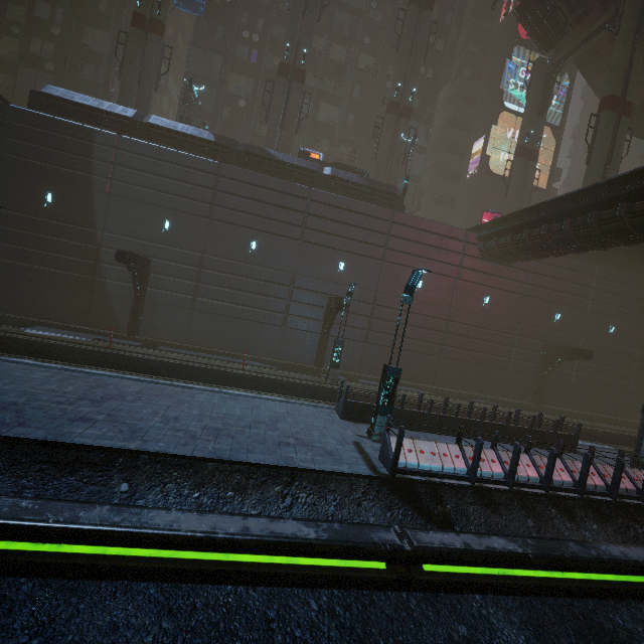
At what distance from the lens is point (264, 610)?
5152 mm

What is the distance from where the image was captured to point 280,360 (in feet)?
72.0

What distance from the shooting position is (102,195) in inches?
777

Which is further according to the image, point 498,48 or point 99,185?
point 498,48

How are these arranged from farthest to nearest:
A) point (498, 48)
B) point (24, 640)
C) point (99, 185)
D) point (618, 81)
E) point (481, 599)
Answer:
point (498, 48), point (618, 81), point (99, 185), point (481, 599), point (24, 640)

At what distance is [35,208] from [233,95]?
21.0 meters

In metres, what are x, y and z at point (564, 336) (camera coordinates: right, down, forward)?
(19.60, 1.18, 26.08)

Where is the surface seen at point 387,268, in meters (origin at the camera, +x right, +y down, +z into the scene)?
(4.77, -3.89, 23.28)

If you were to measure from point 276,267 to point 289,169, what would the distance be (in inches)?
265

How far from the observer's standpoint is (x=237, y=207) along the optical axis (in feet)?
68.8

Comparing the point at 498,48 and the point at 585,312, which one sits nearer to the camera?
the point at 585,312

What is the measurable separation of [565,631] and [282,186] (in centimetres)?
2250

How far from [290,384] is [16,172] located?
67.0ft

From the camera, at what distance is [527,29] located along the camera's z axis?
26125mm

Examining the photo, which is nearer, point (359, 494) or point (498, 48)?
point (359, 494)

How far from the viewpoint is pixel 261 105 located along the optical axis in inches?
1225

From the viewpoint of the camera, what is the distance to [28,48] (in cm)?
2666

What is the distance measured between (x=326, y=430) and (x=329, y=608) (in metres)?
5.34

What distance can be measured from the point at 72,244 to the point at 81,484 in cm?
1826

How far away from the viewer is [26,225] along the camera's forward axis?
62.2ft

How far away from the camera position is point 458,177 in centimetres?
3834

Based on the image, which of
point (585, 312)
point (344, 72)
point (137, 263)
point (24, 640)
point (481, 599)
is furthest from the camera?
point (344, 72)

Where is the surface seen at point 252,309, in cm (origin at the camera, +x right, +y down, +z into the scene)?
(-469, -84, 2158)
